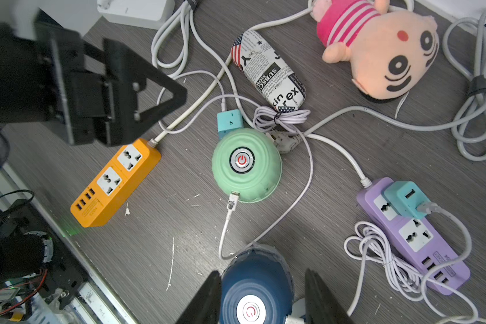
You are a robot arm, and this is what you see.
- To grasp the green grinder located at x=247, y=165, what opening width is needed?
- Around 8.1 cm, I'd say.
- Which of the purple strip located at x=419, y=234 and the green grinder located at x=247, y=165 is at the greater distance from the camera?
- The more distant is the purple strip.
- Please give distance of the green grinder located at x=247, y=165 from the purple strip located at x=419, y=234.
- I'd say 25.2 cm.
